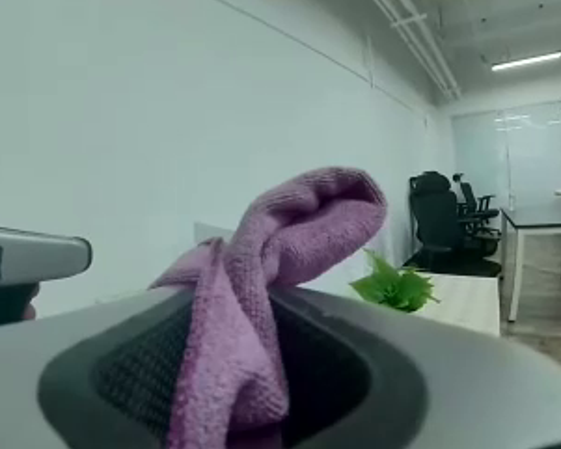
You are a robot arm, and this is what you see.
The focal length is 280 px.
[request] Which lies at a shorter distance from the camera: the surface at (x=218, y=181) or the surface at (x=295, y=276)?
[reply] surface at (x=295, y=276)
[request] What depth does the camera see the surface at (x=310, y=13) at in meters? Just the number.
[reply] 1.80
[request] How far away from the viewer does the surface at (x=95, y=157) sit in meters? Just the number.
[reply] 0.86
